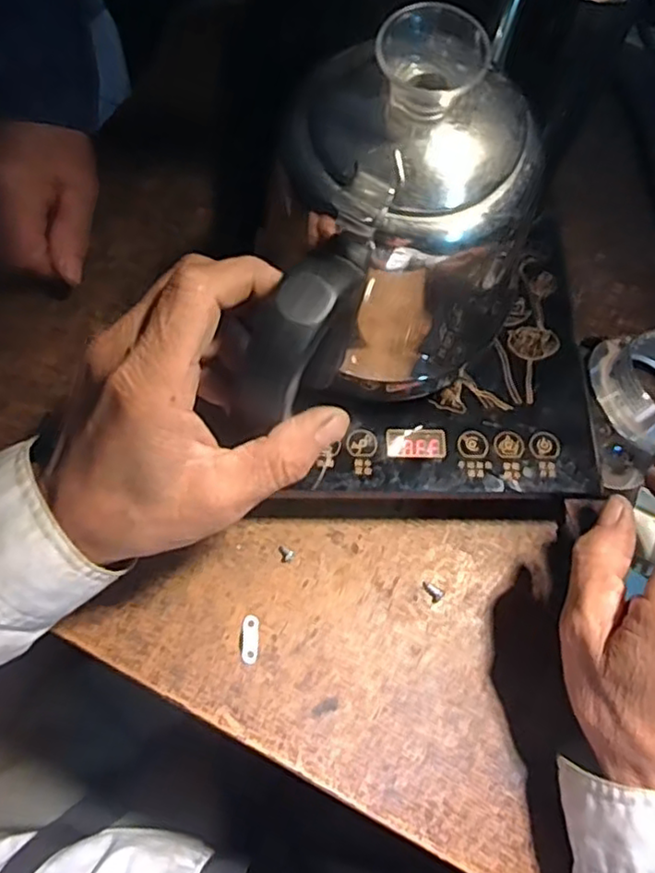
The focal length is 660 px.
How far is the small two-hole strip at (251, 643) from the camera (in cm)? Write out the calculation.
Edges: (250, 615), (249, 665)
True size ≈ 2.7 cm
Size in pixels = sqrt((250 - 249)^2 + (665 - 615)^2) = 50 px
Depth = focal length * true size / size in pixels = 660 * 2.7 / 50 = 35.6 cm
